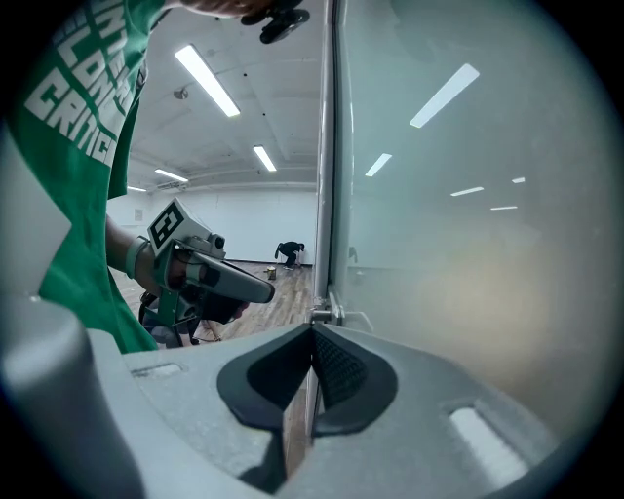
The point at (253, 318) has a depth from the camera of 188.2 centimetres.
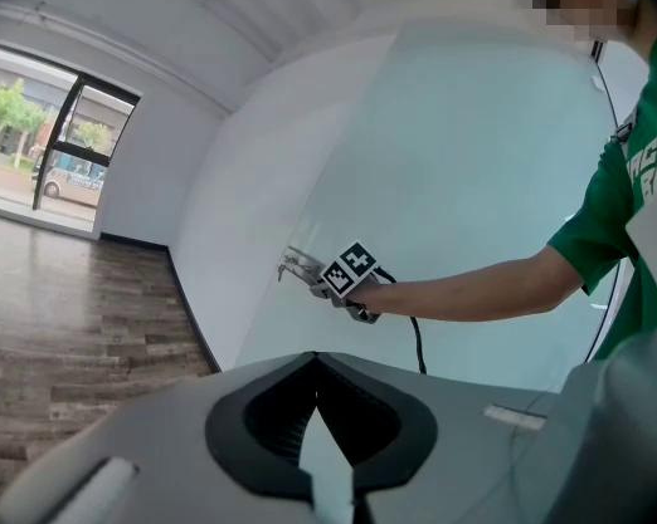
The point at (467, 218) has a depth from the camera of 49.2 centimetres.
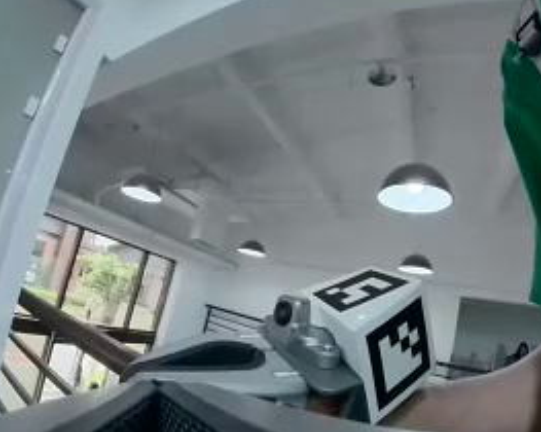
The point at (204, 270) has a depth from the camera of 627.4 centimetres.
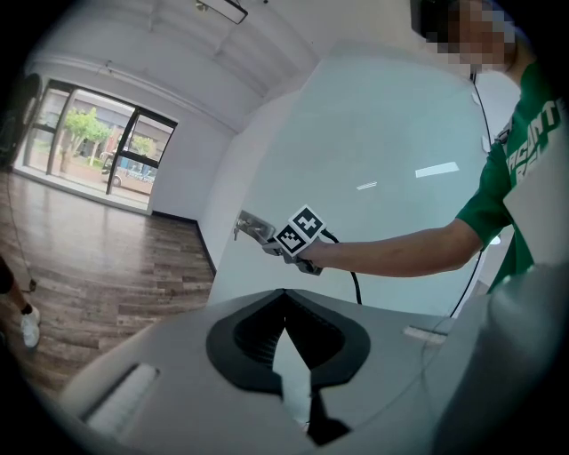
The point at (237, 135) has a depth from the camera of 222.9 centimetres.
